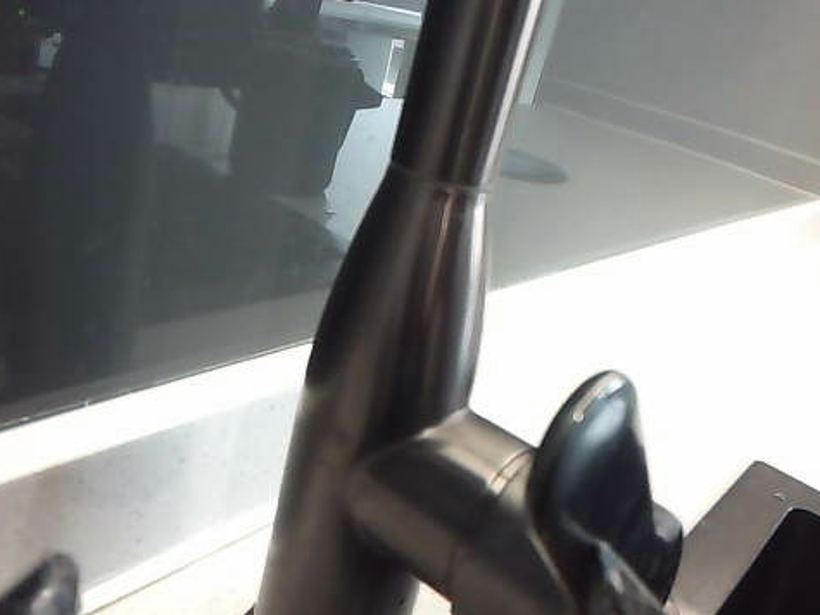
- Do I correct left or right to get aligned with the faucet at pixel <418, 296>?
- Right.
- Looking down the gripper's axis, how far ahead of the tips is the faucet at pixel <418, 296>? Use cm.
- 8.1 cm.
